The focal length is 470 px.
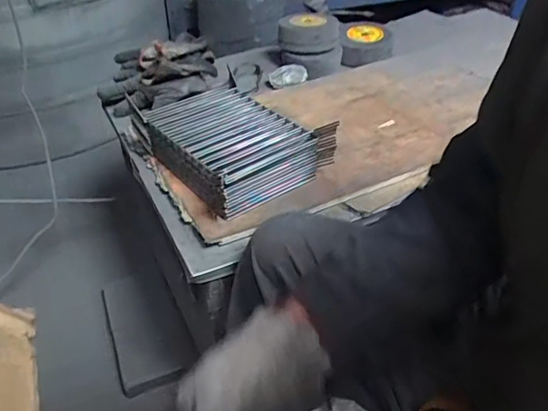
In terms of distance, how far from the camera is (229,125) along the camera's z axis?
2.571 feet

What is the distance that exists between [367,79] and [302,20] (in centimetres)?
21.8

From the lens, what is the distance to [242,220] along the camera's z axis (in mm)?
693

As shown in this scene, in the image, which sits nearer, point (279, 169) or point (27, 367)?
point (27, 367)

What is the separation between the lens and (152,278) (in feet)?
3.717

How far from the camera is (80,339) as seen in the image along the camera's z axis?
3.665ft

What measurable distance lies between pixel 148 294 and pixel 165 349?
15.3cm

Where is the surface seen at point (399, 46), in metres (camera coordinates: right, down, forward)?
(0.312, -0.398, 1.194)

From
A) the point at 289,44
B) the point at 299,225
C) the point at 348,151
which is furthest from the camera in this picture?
the point at 289,44

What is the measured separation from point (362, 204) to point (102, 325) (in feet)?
2.495

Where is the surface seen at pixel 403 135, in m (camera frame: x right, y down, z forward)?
(0.244, -0.132, 0.898)

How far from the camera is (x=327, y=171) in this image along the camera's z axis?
78.1 cm

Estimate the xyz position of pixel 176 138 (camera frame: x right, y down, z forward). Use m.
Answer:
(-0.156, -0.106, 0.734)

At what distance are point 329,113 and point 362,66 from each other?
9.59 inches

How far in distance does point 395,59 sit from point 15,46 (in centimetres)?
110.5

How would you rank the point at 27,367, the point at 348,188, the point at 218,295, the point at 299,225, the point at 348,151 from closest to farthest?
the point at 27,367
the point at 299,225
the point at 218,295
the point at 348,188
the point at 348,151

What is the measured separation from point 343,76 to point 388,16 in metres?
1.563

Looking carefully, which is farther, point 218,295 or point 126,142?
point 126,142

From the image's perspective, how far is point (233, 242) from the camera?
26.31 inches

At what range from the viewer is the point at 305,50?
1.078 meters

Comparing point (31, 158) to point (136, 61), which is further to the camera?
point (31, 158)

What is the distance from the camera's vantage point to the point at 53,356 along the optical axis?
42.66 inches

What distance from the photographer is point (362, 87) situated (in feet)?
3.459
